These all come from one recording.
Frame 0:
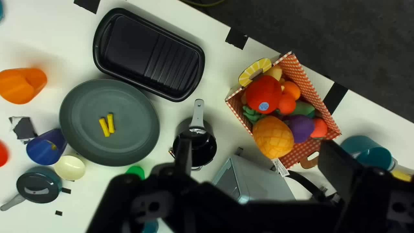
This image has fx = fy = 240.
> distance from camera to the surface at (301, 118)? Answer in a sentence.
From where the picture was taken, the surface at (301, 118) is about 0.563 m away.
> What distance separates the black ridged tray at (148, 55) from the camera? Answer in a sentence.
Seen from the camera, the black ridged tray at (148, 55) lies at a depth of 0.572 m.
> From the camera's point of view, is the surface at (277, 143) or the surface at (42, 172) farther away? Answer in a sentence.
Looking at the surface at (42, 172) and the surface at (277, 143), the one further back is the surface at (42, 172).
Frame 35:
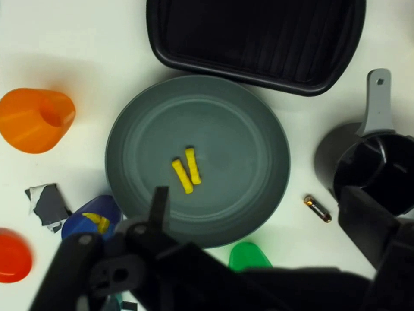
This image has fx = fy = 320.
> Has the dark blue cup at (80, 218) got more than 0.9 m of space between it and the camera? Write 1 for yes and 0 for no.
0
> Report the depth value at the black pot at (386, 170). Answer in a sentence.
In camera coordinates, the black pot at (386, 170) has a depth of 0.442 m.
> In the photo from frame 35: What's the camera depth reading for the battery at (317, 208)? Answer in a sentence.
Looking through the camera, the battery at (317, 208) is about 0.471 m away.
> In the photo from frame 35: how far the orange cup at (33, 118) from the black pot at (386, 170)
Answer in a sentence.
The orange cup at (33, 118) and the black pot at (386, 170) are 0.484 m apart.
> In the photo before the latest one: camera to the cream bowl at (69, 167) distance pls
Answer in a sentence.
Looking through the camera, the cream bowl at (69, 167) is about 0.667 m away.
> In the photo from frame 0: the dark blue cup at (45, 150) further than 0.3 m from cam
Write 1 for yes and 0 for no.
1
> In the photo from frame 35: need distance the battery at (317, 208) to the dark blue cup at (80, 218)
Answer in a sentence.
A string stretched from the battery at (317, 208) to the dark blue cup at (80, 218) would measure 0.332 m.
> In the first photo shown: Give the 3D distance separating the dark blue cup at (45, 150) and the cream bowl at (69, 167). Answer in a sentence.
The distance separating the dark blue cup at (45, 150) and the cream bowl at (69, 167) is roughly 0.103 m.
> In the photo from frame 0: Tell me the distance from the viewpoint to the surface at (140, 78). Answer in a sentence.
The distance between the camera and the surface at (140, 78) comes out to 0.592 m.
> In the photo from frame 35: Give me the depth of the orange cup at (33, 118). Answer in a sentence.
Along the camera's viewing axis, the orange cup at (33, 118) is 0.416 m out.
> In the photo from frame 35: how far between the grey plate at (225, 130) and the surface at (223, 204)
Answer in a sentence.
The surface at (223, 204) lies at a distance from the grey plate at (225, 130) of about 0.113 m.
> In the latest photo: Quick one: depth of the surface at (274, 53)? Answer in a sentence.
The range from the camera to the surface at (274, 53) is 0.409 m.
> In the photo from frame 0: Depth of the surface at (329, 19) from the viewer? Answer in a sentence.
In camera coordinates, the surface at (329, 19) has a depth of 1.334 m.
